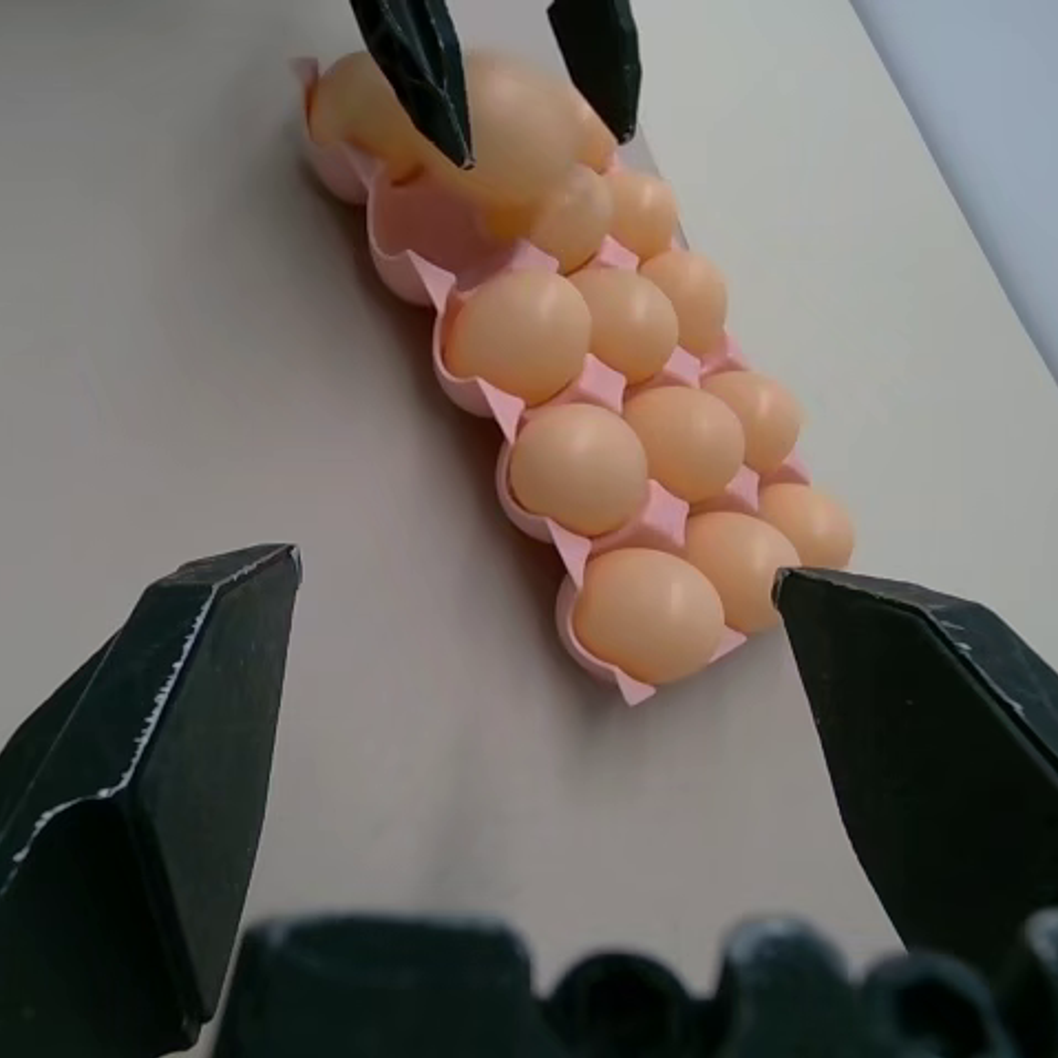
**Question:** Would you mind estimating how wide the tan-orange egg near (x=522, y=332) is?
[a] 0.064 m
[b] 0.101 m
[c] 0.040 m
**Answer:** [c]

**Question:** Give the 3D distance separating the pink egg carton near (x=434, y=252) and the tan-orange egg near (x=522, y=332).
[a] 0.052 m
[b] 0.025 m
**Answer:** [a]

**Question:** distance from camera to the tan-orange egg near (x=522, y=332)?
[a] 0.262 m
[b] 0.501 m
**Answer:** [a]

